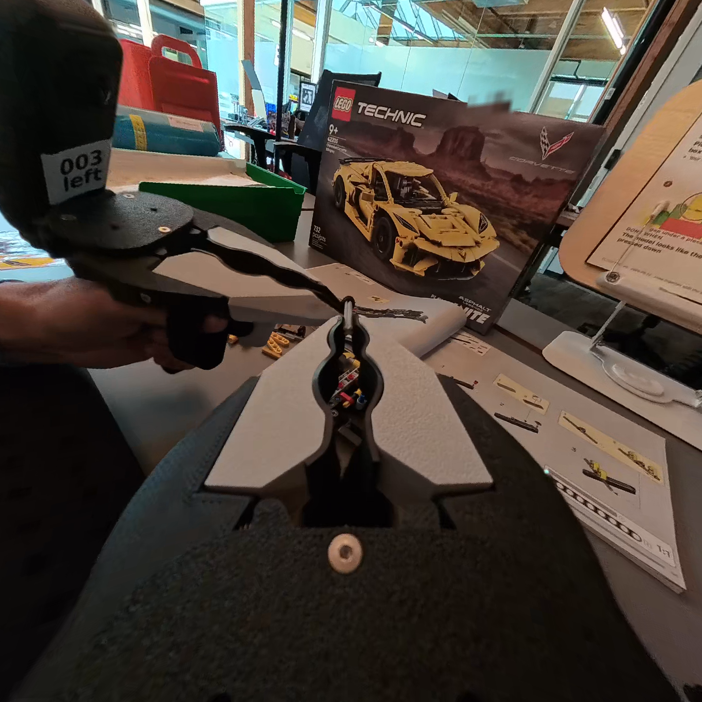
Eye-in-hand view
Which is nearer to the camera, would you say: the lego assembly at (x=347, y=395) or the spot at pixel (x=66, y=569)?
The spot at pixel (x=66, y=569).

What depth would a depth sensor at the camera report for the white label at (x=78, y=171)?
~0.151m.

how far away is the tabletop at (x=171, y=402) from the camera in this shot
~0.246m.

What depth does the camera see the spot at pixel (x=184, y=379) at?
~0.269m.

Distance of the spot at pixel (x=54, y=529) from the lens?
~0.145m.

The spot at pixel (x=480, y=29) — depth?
~3.286m.

